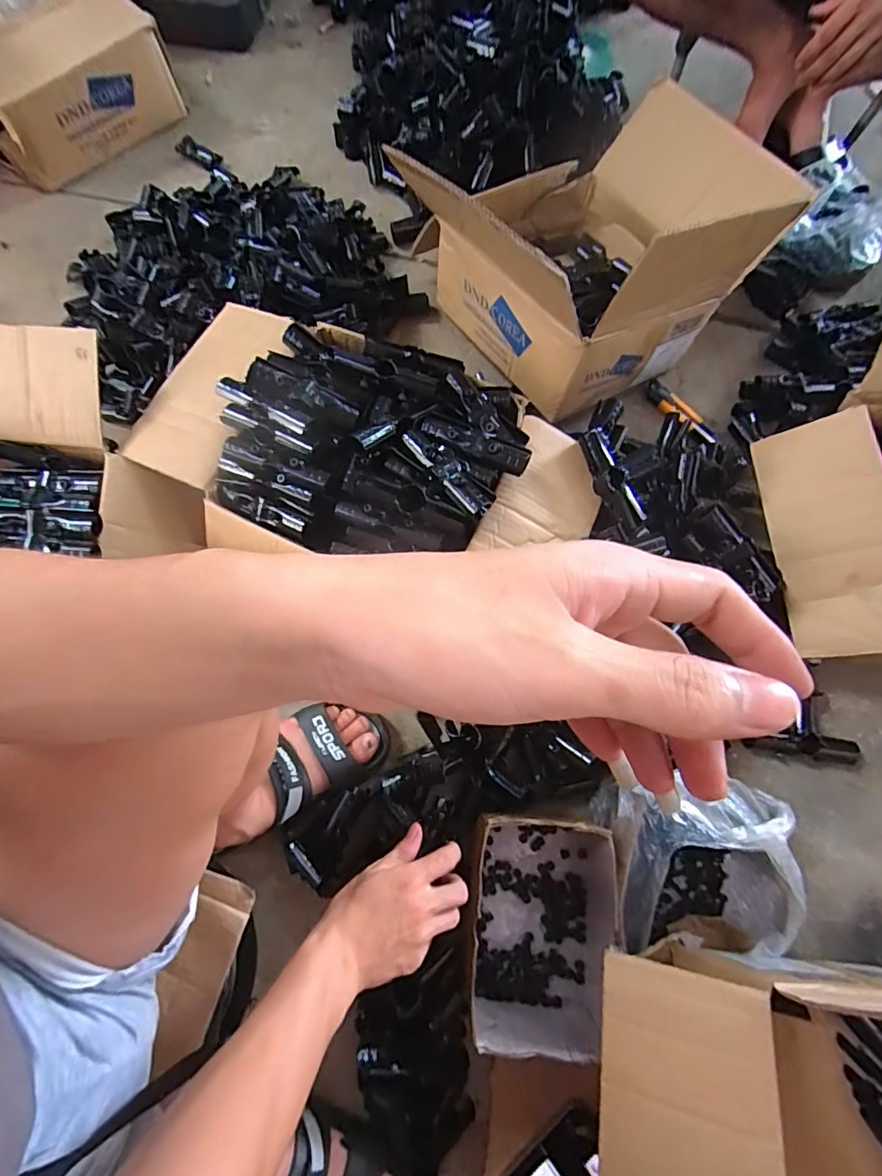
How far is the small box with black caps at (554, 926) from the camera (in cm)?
54.7
